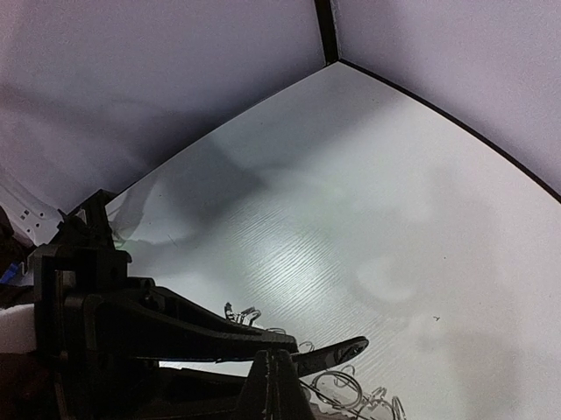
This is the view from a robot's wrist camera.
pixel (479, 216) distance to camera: 39.8 centimetres
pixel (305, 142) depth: 57.6 centimetres
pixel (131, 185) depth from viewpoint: 70.4 centimetres
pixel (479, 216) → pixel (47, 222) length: 67.9 centimetres
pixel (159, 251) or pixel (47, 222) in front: Pixel (47, 222)
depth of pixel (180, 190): 58.8 centimetres
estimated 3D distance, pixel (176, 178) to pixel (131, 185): 18.2 centimetres
